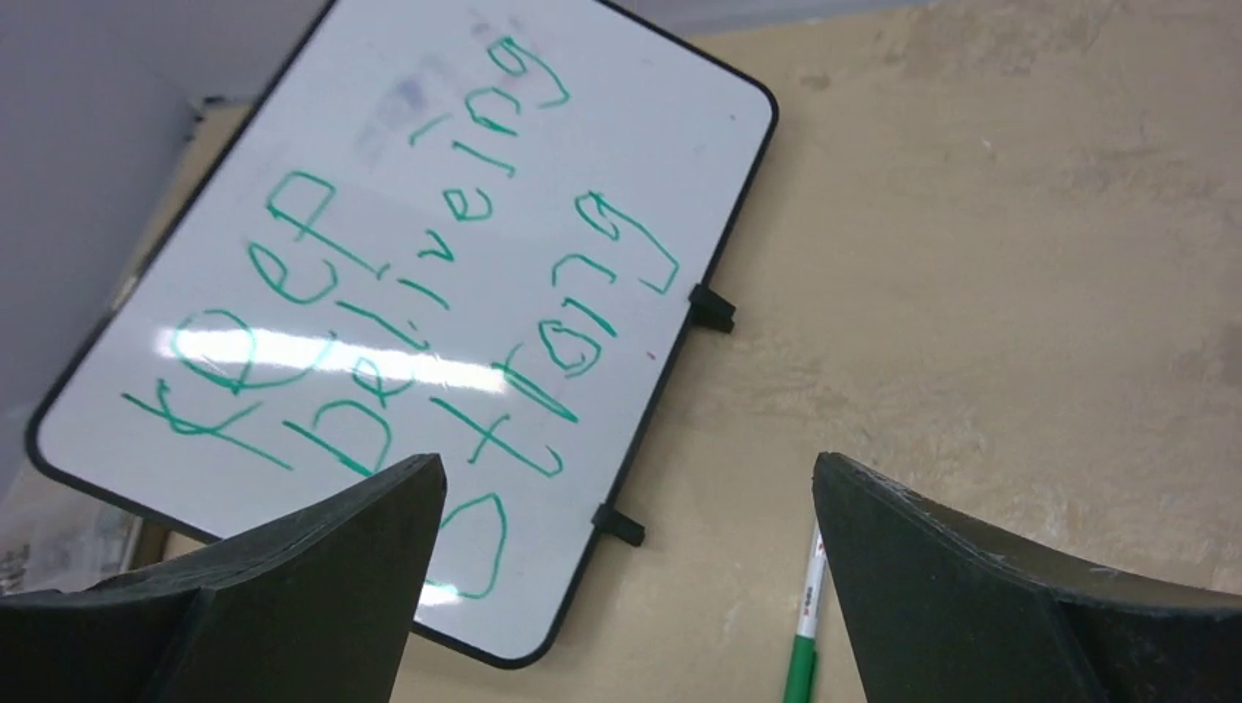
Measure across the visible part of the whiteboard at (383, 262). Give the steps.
Actual span ~ 29.4 cm
Edge pixels: (204, 186), (664, 382)
Apparent span = sqrt((664 - 204)**2 + (382 - 186)**2) = 500 px
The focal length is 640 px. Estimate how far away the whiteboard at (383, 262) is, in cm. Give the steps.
Depth = focal length * actual span / apparent span = 640 * 29.4 / 500 = 37.6 cm
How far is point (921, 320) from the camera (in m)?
0.40
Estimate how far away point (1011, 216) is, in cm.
40.4
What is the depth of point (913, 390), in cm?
38.0
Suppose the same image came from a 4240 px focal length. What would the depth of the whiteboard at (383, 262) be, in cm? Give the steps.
Depth = focal length * actual span / apparent span = 4240 * 29.4 / 500 = 249.3 cm
